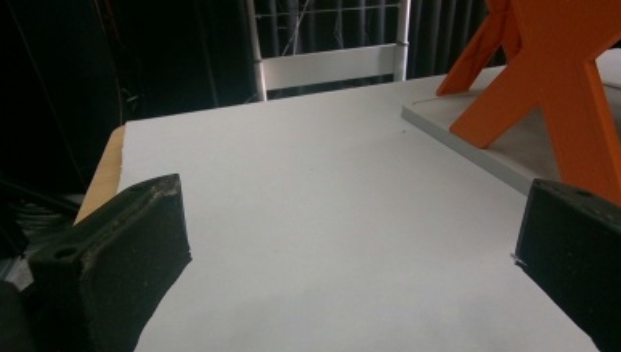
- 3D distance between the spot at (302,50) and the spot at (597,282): 252.1 centimeters
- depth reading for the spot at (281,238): 20.1 centimeters
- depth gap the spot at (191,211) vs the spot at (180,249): 14.2 centimeters
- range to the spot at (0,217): 128.5 centimeters
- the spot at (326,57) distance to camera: 188.3 centimeters
